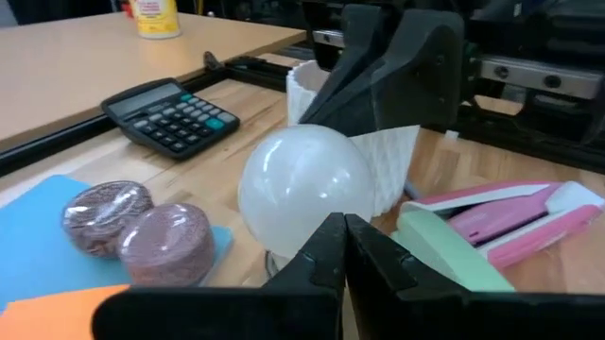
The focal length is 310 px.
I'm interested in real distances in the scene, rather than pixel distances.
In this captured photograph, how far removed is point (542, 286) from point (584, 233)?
0.096m

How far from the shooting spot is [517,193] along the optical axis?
28.1cm

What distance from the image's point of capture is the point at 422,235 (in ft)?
0.747

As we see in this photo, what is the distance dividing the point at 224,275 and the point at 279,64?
517mm

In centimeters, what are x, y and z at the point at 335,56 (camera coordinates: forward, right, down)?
(24.3, 2.4, -9.3)

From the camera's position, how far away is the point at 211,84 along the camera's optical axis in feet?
1.848

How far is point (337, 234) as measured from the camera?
85mm

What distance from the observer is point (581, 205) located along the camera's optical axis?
26.5 cm

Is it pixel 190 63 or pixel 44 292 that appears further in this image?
pixel 190 63

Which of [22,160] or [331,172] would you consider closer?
[331,172]

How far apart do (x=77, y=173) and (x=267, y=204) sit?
332 millimetres

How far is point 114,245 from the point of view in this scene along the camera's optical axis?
22.3 centimetres

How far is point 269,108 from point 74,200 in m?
0.308

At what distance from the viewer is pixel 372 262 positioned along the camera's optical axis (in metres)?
0.069

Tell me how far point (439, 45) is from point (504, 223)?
0.185 meters

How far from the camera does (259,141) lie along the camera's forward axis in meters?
0.407

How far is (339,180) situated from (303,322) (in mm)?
84

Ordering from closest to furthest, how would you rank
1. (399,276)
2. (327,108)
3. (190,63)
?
(399,276) < (327,108) < (190,63)

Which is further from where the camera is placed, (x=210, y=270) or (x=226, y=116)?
(x=226, y=116)

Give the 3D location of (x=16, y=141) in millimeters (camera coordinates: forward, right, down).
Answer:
(396, -377, -42)

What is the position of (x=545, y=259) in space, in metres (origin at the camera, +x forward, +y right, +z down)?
(0.259, 0.206, 0.074)

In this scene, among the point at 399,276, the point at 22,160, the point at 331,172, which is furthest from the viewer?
the point at 22,160

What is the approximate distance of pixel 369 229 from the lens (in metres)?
0.088
